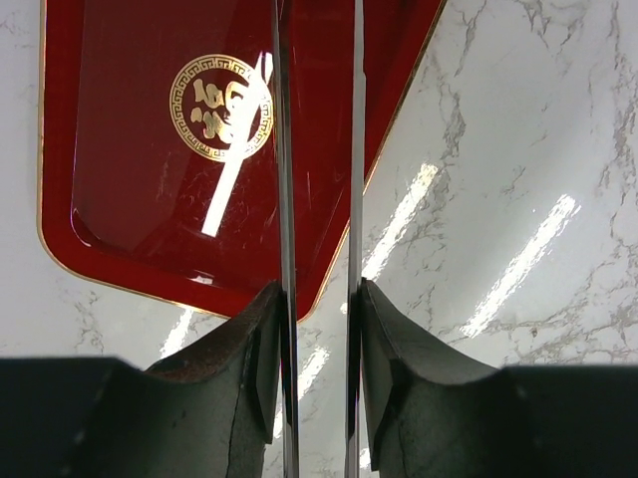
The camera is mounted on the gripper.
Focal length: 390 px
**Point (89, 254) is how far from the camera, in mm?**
243 mm.

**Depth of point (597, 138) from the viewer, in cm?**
21.7 cm.

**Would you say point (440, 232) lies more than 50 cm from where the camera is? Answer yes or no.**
No.

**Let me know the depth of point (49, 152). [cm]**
20.4 cm.

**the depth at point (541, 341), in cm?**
28.3 cm.

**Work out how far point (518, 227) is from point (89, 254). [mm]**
269 mm.

